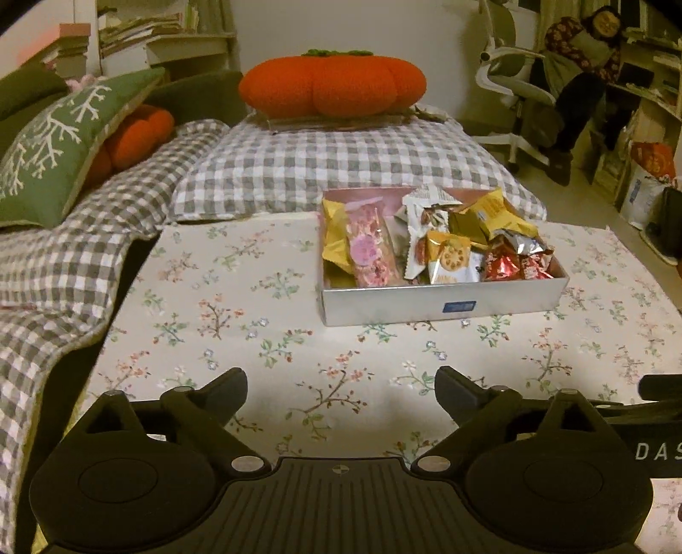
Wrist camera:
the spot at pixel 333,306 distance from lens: 0.27 m
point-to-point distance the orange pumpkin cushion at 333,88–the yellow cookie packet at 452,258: 0.35 m
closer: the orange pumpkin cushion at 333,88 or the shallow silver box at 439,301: The shallow silver box
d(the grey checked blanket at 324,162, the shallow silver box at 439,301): 0.27 m
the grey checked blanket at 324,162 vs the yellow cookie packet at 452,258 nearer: The yellow cookie packet
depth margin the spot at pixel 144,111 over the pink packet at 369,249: 0.22 m
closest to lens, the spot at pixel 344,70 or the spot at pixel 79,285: The spot at pixel 79,285
